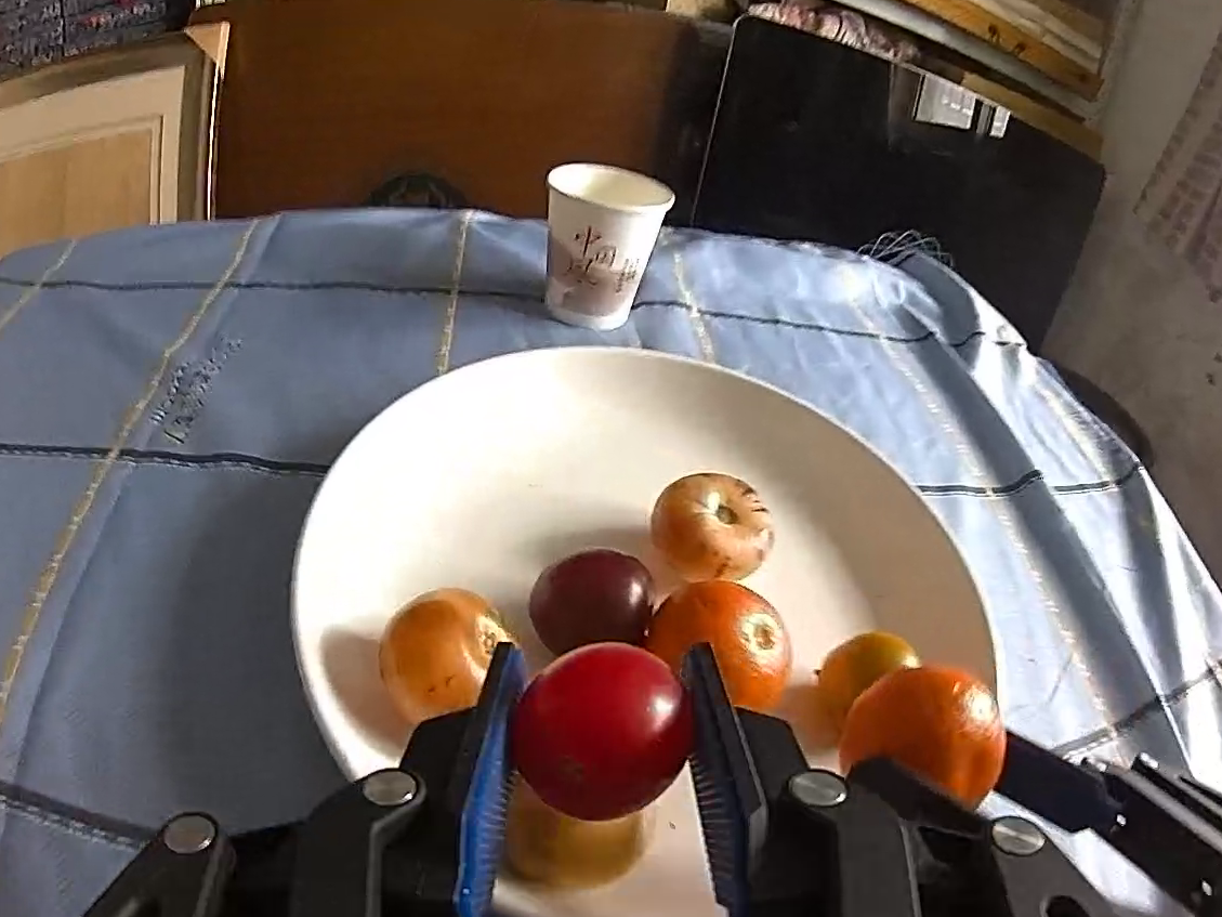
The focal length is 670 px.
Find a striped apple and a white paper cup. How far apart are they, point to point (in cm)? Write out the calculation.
Striped apple: at (709, 525), depth ≈ 23.4 cm
White paper cup: at (605, 241), depth ≈ 34.4 cm
Difference across the image ≈ 15.4 cm
Depth difference = 34.4 - 23.4 = 11.0 cm
Total distance = √(difference across the image² + depth difference²) = √(15.4² + 11.0²) = 18.9 cm
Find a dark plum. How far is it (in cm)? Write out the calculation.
Location: (591, 598)
Edge pixels: (529, 607), (652, 592)
Span in pixels = √((652 - 529)² + (607 - 592)²) = 124 px
True span ≈ 3.9 cm
Depth = focal length × true span / span in pixels = 670 × 3.9 / 124 = 21.1 cm
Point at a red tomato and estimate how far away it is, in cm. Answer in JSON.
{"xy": [601, 731], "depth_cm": 9.8}
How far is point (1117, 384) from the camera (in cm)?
120.2
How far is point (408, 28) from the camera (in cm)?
86.5
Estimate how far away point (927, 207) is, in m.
1.112
